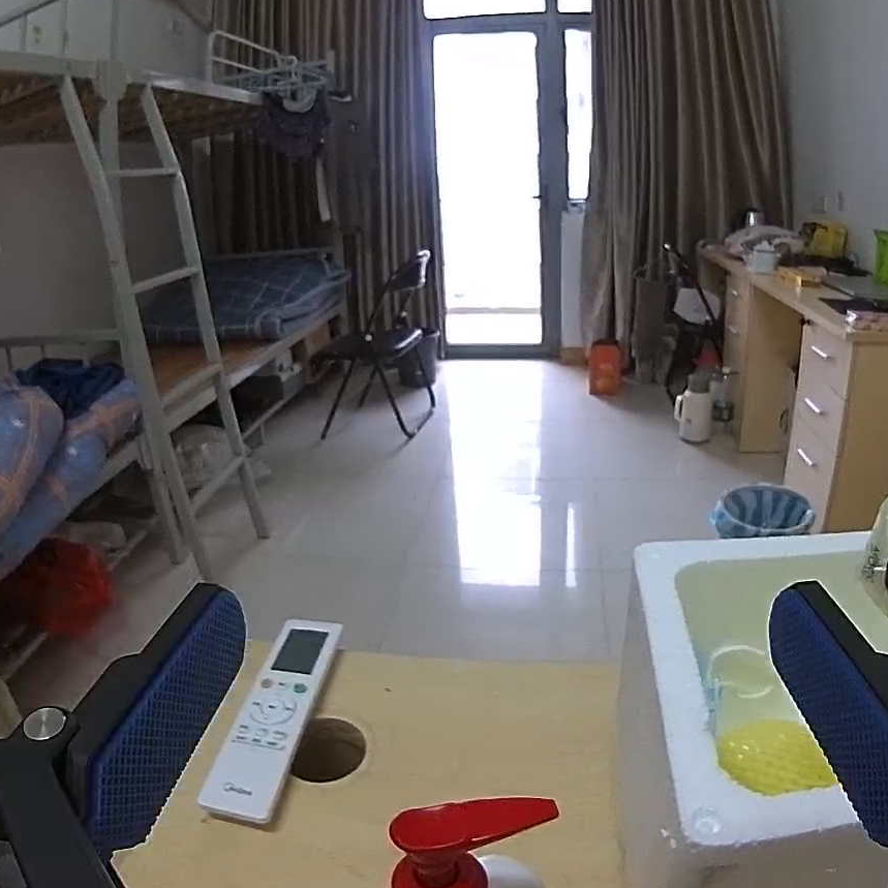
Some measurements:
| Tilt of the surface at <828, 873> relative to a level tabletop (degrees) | 88 |
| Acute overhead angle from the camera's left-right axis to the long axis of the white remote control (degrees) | 80 |
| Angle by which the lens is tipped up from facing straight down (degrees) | 65 |
